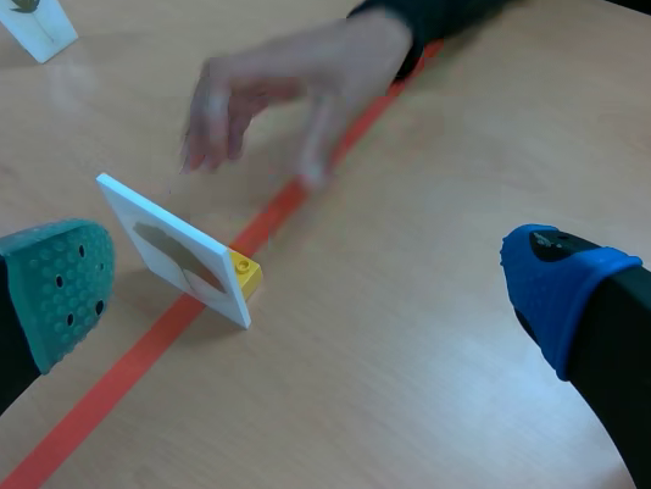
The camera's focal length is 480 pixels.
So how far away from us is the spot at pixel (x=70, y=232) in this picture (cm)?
The depth is 10.0 cm.
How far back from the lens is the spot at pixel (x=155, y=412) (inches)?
It's roughly 12.0 in from the lens.
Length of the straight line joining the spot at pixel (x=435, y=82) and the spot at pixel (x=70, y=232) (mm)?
Close to 407 mm.
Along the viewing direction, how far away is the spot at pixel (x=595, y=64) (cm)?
The spot at pixel (x=595, y=64) sits about 45.1 cm away.
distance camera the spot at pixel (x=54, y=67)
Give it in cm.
It's 47.1 cm away.
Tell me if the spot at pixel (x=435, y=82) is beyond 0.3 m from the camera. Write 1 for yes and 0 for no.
1
